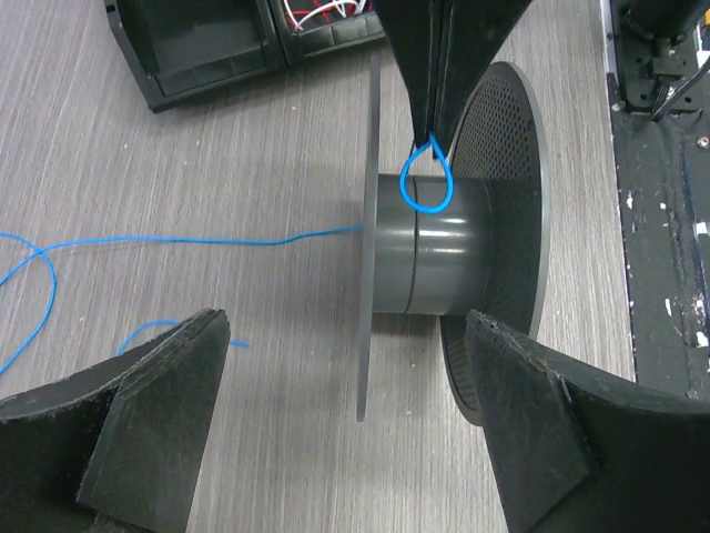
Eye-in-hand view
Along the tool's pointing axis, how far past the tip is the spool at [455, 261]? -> 0.062 m
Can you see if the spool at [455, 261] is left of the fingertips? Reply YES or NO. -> NO
